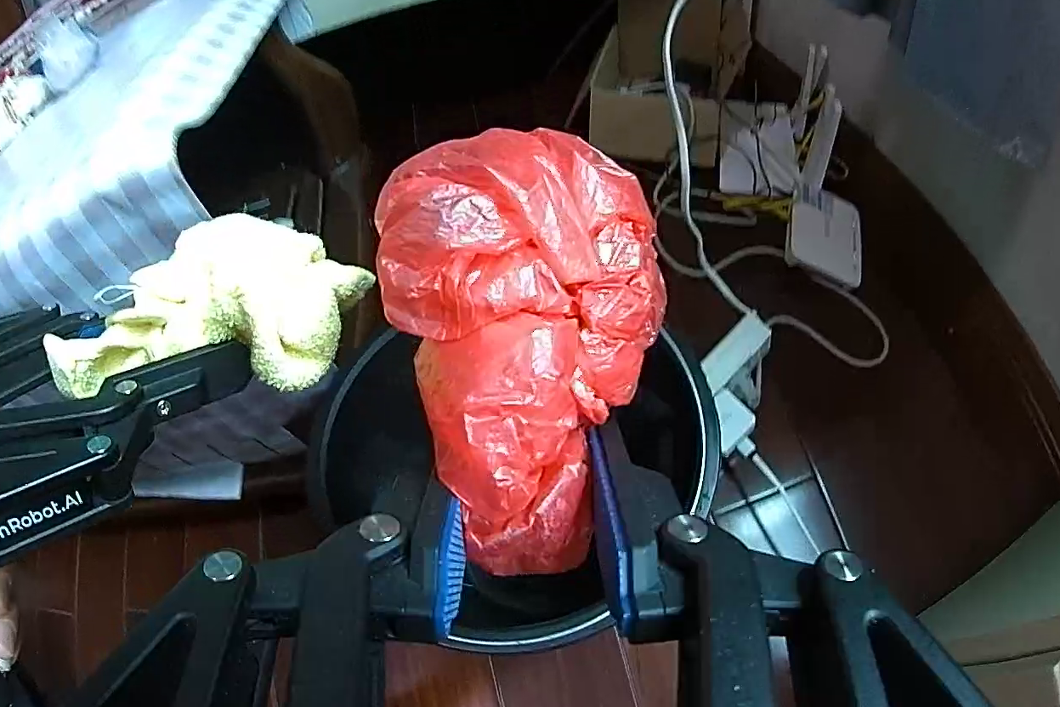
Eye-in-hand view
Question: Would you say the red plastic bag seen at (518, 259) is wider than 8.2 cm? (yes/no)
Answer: No

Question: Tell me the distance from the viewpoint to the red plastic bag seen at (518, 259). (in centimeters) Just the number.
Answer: 10.0

